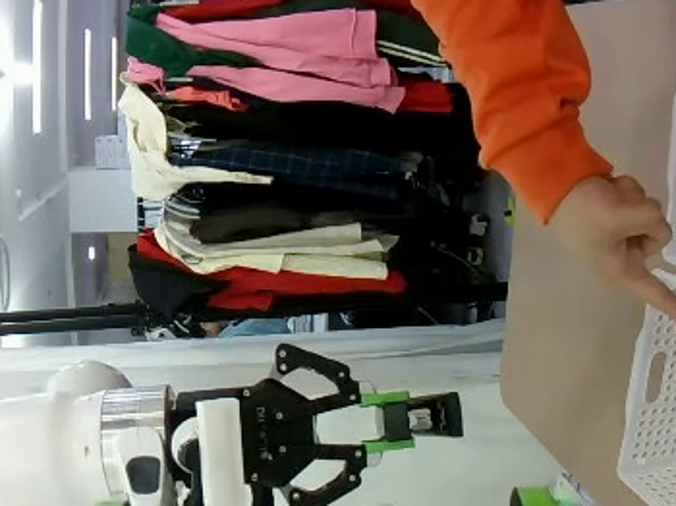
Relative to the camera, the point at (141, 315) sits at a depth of 218 centimeters.
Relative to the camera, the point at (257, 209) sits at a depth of 202 centimeters.
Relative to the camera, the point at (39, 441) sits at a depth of 46 centimeters.
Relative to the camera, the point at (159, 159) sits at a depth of 191 centimeters.
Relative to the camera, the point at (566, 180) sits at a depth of 50 centimeters.
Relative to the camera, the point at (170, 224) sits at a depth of 203 centimeters.
